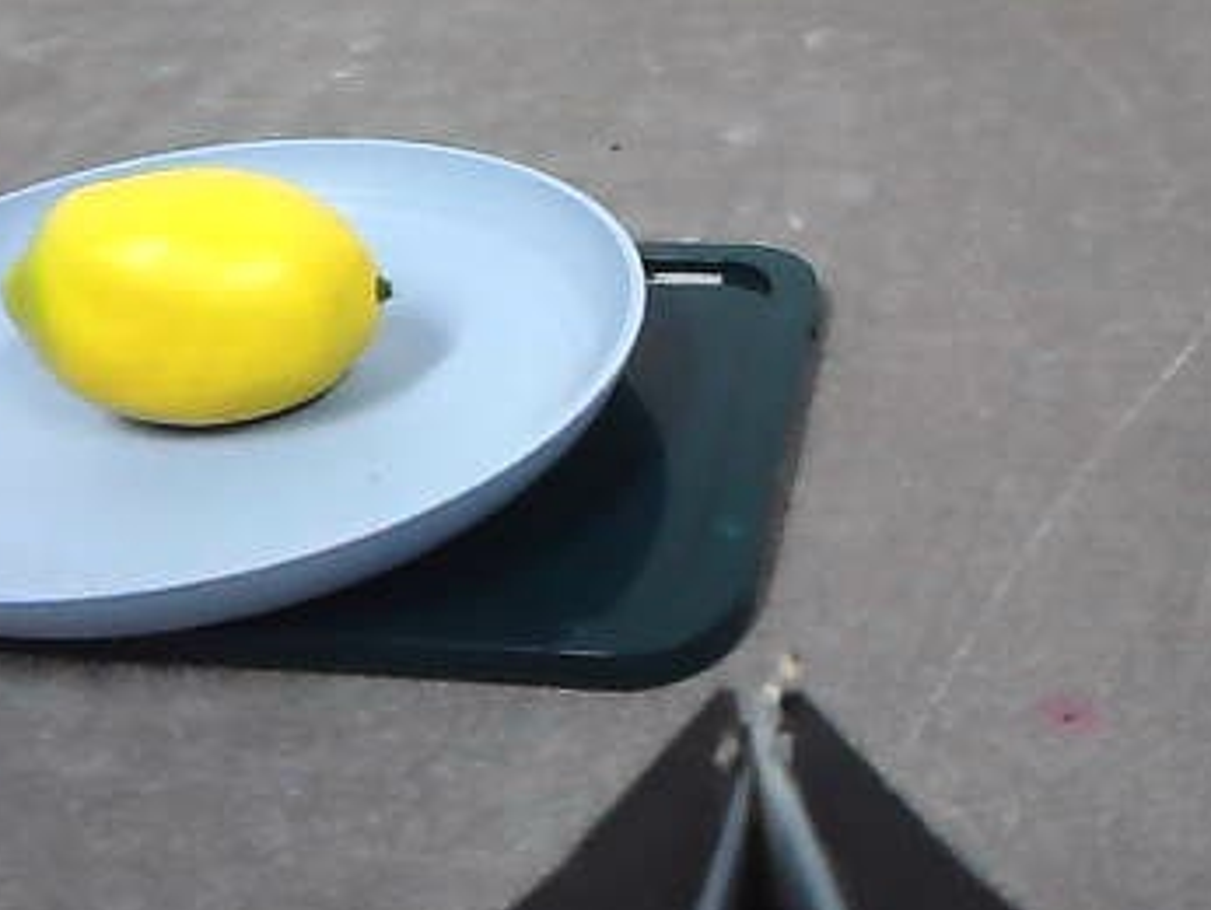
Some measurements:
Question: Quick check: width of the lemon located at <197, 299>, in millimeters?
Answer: It's about 75mm across.

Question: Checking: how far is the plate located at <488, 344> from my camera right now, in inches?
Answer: About 14.9in.

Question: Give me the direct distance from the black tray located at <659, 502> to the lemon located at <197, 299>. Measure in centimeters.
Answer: Around 10.5cm.

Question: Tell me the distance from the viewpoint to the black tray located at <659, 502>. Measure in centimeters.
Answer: The black tray located at <659, 502> sits about 33.8cm away.

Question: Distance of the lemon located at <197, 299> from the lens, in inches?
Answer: The lemon located at <197, 299> sits about 13.0in away.

